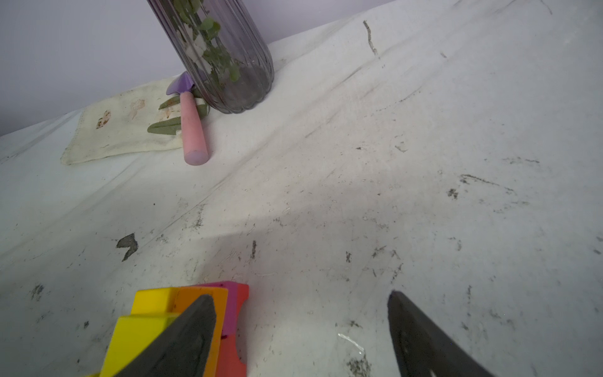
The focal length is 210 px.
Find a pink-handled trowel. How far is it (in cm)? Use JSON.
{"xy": [192, 130], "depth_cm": 25.3}
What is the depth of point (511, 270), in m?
0.140
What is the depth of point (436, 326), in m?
0.071
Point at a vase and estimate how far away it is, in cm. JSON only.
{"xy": [221, 49], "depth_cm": 21.6}
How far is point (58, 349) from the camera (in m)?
0.204
